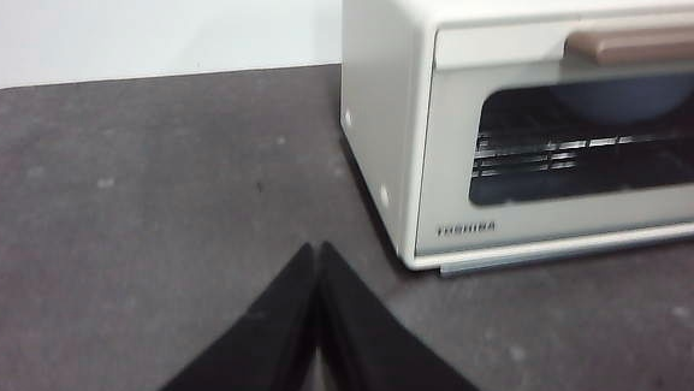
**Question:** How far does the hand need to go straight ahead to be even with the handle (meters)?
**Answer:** 0.177 m

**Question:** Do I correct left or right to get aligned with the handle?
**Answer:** right

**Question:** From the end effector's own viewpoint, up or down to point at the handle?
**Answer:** up

